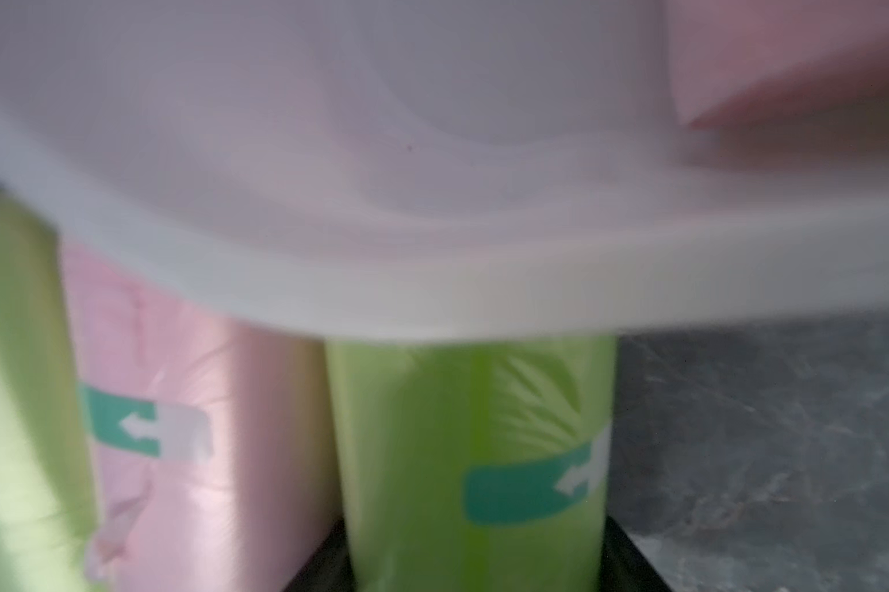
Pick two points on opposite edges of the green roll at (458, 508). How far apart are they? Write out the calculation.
Actual span ~ 4.6 cm
Edges: (345, 511), (604, 506)
Apparent span = sqrt((604 - 345)**2 + (511 - 506)**2) = 259 px
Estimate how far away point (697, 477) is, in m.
0.096
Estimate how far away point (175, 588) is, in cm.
7.7
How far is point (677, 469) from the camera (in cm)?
9.6
